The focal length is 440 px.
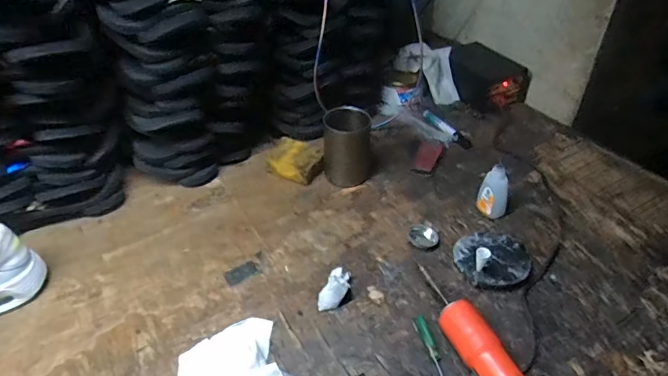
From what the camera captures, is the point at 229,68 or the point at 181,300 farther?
the point at 229,68

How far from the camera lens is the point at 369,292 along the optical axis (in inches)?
22.71

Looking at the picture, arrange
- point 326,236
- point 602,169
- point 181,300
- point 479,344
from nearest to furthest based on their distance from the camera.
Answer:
point 479,344 < point 181,300 < point 326,236 < point 602,169

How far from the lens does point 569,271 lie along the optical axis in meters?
0.592

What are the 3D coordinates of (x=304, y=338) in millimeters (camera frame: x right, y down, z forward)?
(-35, 180, 531)

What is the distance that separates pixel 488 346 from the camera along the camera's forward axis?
1.553ft

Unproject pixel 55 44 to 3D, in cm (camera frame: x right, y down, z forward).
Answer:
(-36.0, -18.5, 57.5)

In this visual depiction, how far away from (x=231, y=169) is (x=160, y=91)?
0.185 m

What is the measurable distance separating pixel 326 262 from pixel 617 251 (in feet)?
1.340

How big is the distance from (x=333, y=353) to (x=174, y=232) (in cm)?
31.2

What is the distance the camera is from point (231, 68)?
26.38 inches

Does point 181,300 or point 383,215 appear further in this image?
point 383,215

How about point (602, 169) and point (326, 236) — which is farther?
point (602, 169)

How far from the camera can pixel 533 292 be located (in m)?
0.568

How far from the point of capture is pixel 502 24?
0.968 meters

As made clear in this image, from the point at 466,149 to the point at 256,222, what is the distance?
409 mm

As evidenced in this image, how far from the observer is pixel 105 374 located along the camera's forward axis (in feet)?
1.636

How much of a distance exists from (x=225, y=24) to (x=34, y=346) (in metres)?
0.473

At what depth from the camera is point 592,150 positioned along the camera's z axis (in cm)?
82.0

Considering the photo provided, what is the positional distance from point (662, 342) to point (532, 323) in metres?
0.144

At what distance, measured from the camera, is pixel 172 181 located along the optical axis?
76.2 centimetres

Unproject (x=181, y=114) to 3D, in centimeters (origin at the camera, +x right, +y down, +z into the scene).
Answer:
(-23.7, -11.4, 68.9)

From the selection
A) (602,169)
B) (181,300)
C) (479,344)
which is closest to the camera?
(479,344)
